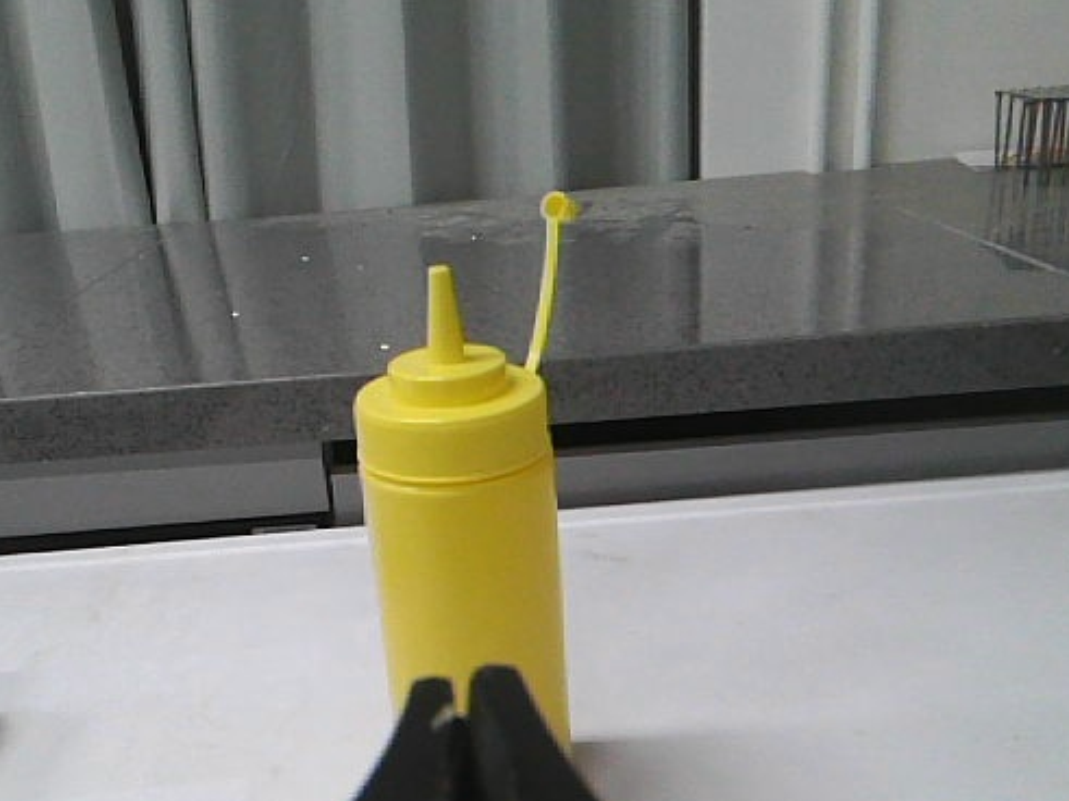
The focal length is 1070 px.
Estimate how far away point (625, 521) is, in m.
0.607
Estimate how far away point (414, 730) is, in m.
0.097
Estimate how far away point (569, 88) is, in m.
1.149
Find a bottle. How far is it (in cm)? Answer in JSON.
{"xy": [453, 530], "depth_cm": 32.1}
